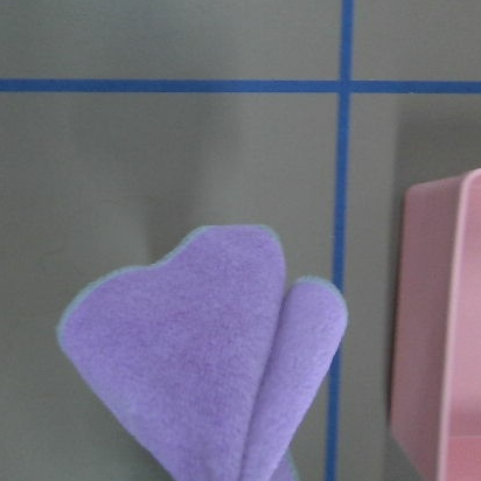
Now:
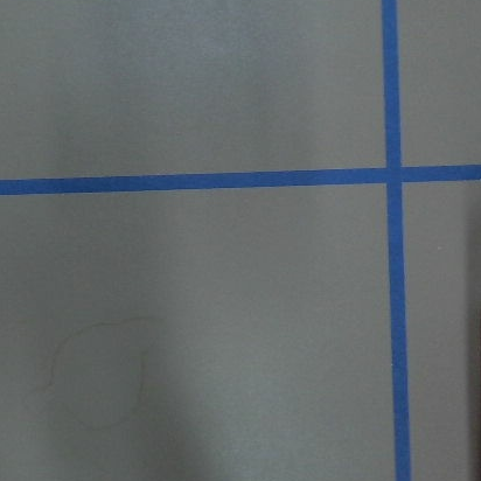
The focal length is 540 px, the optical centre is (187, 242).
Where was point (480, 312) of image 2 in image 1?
[401, 197]
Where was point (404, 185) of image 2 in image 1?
[352, 94]
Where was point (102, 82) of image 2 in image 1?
out of view
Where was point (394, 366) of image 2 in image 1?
[335, 236]
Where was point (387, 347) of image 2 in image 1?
[330, 221]
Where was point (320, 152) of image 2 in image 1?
[288, 64]
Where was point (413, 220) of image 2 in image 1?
[357, 122]
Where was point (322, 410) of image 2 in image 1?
hidden
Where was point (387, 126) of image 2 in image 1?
[341, 46]
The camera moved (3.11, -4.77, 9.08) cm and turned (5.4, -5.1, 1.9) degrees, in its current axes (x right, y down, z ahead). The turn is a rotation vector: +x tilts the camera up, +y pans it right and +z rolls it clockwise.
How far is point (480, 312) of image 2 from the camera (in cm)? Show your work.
Same point in image 1: (401, 197)
Lens distortion: small
Corrected for the turn = (401, 197) rotated by (-5.4, 5.1, -1.9) degrees = (457, 239)
Disparity in y = 239 - 312 = -73 px
Pixels from centre = 239 - 242 = -3 px
Depth = (focal length * move down - pixels from centre * move ahead) / disparity = (540 * (-4.77) - (-3) * 9.08) / (-73) = (-2575.8 - (-27.24)) / (-73) = -2548.56 / (-73) = 34.9 cm
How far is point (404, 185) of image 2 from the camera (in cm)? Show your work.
Same point in image 1: (352, 94)
Lens distortion: small
Corrected for the turn = (352, 94) rotated by (-5.4, 5.1, -1.9) degrees = (398, 138)
Disparity in y = 138 - 185 = -47 px
Pixels from centre = 138 - 242 = -104 px
Depth = (focal length * move down - pixels from centre * move ahead) / disparity = (540 * (-4.77) - (-104) * 9.08) / (-47) = (-2575.8 - (-944.32)) / (-47) = -1631.48 / (-47) = 34.7 cm
